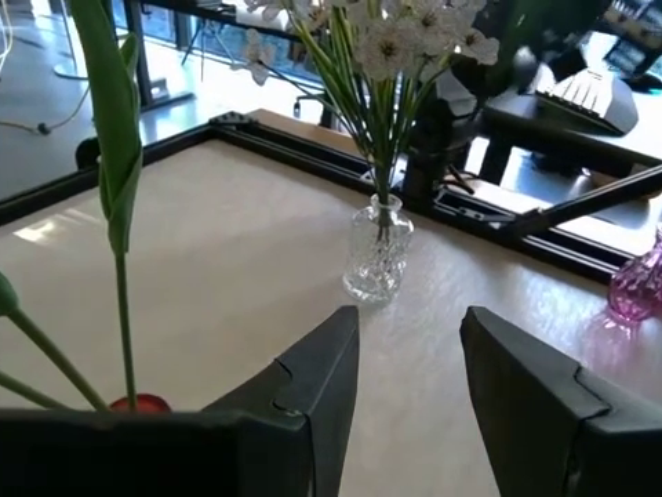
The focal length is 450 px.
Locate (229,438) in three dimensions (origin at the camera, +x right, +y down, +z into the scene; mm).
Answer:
(-9, 16, 39)

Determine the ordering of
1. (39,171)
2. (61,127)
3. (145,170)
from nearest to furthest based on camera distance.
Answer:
(145,170) → (39,171) → (61,127)

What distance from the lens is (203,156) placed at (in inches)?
27.98

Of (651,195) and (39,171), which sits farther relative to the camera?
(39,171)

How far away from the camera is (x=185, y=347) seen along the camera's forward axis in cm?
40.6

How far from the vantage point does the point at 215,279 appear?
48.3 cm

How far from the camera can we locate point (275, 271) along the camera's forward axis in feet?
1.654

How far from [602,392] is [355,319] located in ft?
0.165

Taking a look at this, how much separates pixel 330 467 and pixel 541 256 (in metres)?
0.567

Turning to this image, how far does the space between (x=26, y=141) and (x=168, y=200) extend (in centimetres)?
293.5

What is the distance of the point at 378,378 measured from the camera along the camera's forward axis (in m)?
0.396

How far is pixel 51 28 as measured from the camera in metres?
4.216

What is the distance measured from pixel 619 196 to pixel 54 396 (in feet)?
1.917

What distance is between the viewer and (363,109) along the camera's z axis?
34.5cm

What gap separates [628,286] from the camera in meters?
0.475

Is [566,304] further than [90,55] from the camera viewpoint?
Yes

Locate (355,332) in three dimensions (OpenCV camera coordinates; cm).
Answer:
(0.5, 1.7, 9.3)

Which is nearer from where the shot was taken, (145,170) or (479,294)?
(479,294)

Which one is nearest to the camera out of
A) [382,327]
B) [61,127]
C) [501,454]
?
[501,454]

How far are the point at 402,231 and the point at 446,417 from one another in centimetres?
17.9

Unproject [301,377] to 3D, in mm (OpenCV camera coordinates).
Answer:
(-5, 20, 70)

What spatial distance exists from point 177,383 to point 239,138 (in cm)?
47.6

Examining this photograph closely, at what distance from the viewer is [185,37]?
365.3cm
